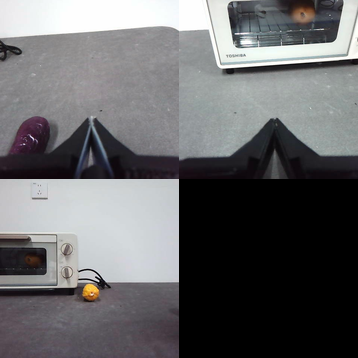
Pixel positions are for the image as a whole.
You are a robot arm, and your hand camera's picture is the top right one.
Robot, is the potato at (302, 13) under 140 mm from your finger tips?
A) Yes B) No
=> B
